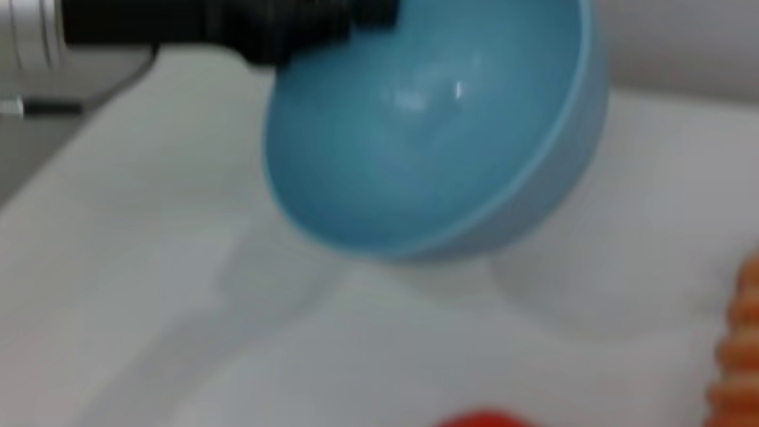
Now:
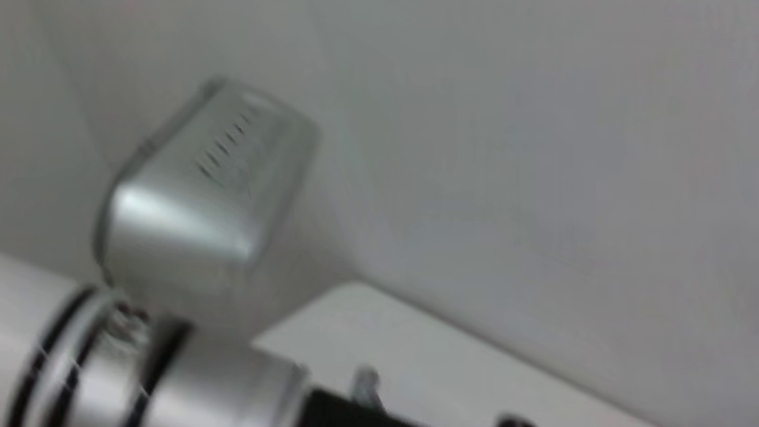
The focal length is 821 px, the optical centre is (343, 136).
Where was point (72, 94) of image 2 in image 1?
out of view
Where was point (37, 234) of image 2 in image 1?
out of view
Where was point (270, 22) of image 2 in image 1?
out of view
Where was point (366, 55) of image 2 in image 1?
out of view
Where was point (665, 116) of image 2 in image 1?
out of view
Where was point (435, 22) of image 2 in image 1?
out of view
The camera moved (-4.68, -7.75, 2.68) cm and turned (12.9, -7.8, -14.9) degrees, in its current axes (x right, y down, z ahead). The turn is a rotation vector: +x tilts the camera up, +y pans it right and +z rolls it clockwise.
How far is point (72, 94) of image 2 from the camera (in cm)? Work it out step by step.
Same point in image 1: out of view, so can't triangulate
Estimated depth ≈ 141.5 cm
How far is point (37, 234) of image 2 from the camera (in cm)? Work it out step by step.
Same point in image 1: out of view, so can't triangulate
Estimated depth ≈ 147.7 cm
